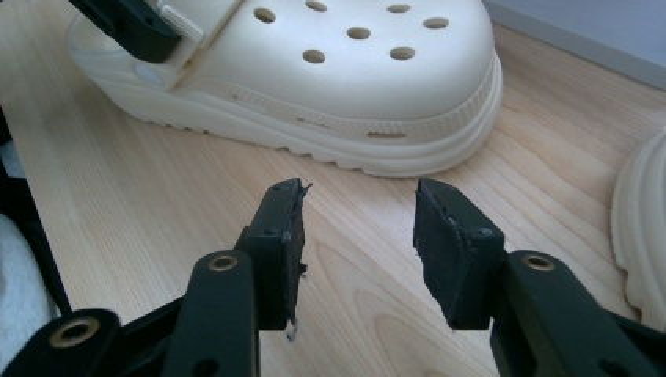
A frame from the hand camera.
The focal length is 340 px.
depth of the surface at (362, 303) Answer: 15.9 cm.
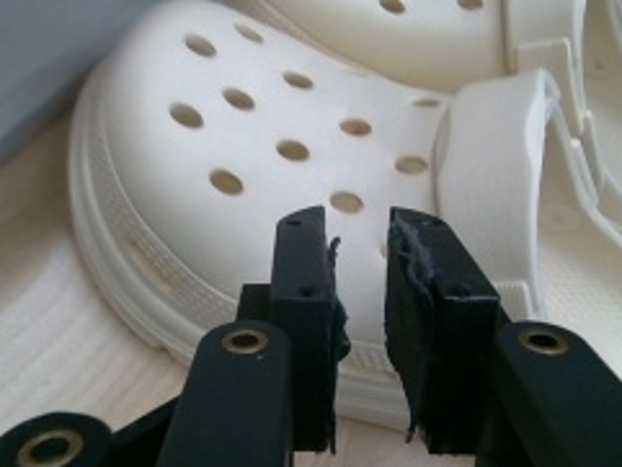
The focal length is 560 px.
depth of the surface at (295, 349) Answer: 7.9 cm.
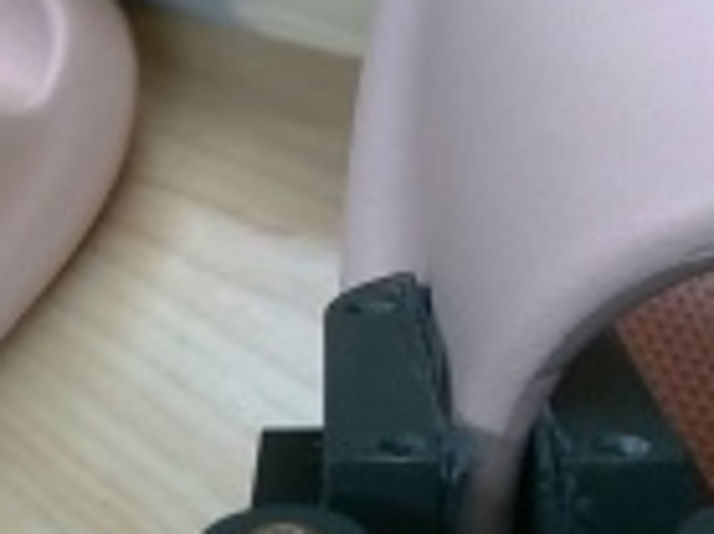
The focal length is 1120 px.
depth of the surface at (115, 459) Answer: 24.1 cm.
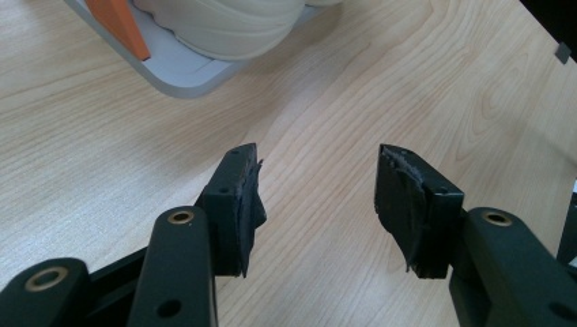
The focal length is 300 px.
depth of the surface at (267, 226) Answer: 17.3 cm.
